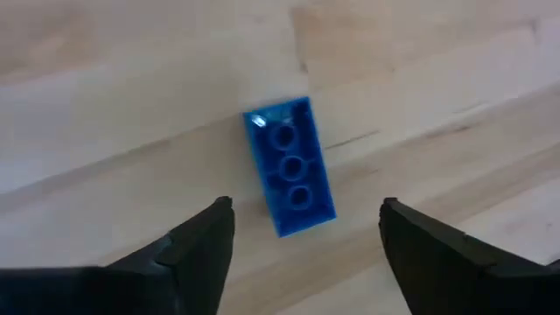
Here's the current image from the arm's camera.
0.34 meters — is the spot at (x=130, y=249) closer than that to the camera? -> Yes.
From where this photo was taken, how far away is the spot at (x=350, y=199)? Answer in m. -> 0.174 meters.
Find the distance between the spot at (x=381, y=94) and the camera. Answer in m. -> 0.164 meters.
What's the difference between how far the spot at (x=379, y=117) is and how far the spot at (x=103, y=204) is from the camera? Answer in m. -> 0.023 meters.
Next, the distance between the spot at (x=379, y=117) and the spot at (x=103, y=204). Answer in m. -> 0.158 meters.
